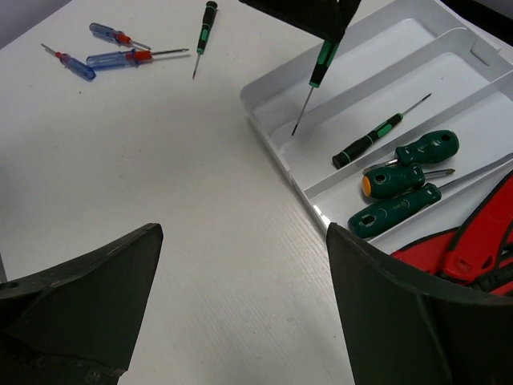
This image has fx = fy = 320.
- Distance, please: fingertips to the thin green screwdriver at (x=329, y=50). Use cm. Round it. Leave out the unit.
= 18
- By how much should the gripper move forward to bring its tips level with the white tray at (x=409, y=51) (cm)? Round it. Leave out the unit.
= 32
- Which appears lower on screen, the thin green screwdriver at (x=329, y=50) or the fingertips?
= the fingertips
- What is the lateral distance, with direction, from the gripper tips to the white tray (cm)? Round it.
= right 20
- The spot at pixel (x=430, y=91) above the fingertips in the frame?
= yes
